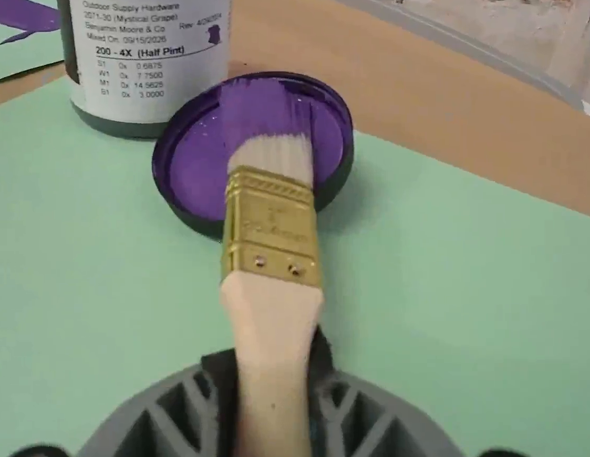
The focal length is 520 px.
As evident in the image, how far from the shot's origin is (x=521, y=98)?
0.974 ft

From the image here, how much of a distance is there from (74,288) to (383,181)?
126mm

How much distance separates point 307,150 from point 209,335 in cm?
6.6

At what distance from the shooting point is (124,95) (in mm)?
198

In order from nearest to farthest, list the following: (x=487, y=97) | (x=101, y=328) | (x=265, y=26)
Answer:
(x=101, y=328) < (x=487, y=97) < (x=265, y=26)

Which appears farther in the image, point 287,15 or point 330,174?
point 287,15

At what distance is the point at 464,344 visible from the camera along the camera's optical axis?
0.15 m

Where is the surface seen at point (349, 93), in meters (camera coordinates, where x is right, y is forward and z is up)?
(0.030, 0.272, 0.073)

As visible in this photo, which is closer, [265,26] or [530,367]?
[530,367]

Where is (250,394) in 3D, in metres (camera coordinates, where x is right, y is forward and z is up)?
(-0.009, 0.108, -0.035)

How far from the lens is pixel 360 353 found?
143 mm

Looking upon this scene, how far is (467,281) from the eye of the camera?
0.561 feet

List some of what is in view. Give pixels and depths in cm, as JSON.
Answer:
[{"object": "brush", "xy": [269, 255], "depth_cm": 13.1}]

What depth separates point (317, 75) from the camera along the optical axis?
11.17 inches

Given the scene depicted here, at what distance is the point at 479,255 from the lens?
0.18 meters

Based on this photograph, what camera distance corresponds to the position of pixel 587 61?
4.534 feet

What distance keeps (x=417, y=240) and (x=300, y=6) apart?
26.1 cm

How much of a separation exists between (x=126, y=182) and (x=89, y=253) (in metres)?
0.04
